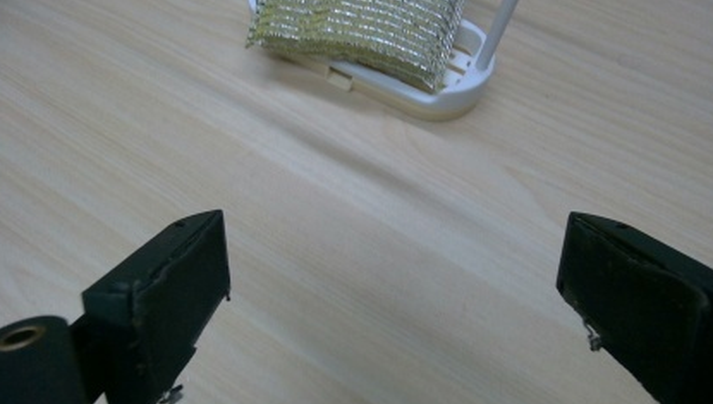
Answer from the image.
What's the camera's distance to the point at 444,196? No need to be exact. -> Measured from the camera, the point at 444,196 is 22 centimetres away.
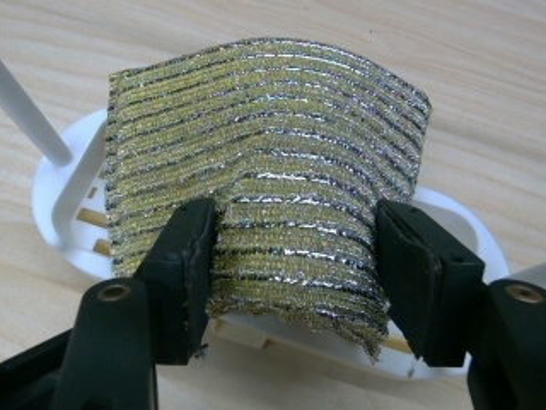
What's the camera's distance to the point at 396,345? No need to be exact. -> Measured from the camera, the point at 396,345 is 12 centimetres away.
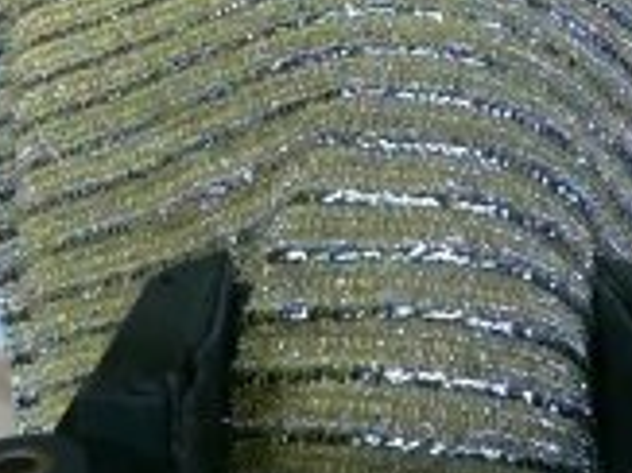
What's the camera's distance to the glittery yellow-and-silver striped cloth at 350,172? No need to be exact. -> Measured from the camera, the glittery yellow-and-silver striped cloth at 350,172 is 10 centimetres away.
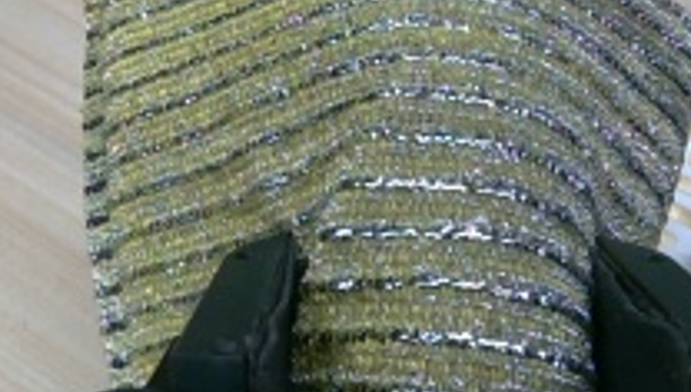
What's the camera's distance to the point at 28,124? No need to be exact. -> Measured from the camera, the point at 28,124 is 23 centimetres away.
